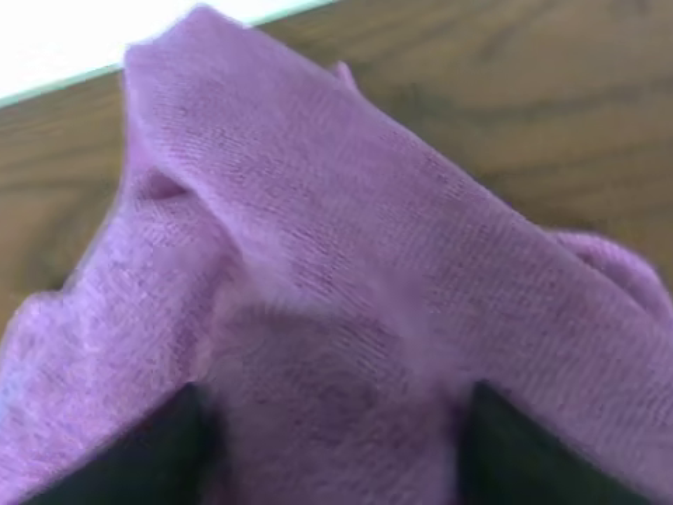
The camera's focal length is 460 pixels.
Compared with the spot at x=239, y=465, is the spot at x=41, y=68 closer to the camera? no
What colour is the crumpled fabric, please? Purple
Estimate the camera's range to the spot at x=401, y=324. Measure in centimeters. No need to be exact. 10 cm
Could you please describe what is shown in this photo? A crumpled purple cloth fills most of the view, lying on a brown wooden surface. A bright white area with a pale greenish edge shows at the top left. Two dark, blurry gripper fingers reach in from the bottom.
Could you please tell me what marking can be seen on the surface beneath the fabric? It has darker streaks of wood grain.
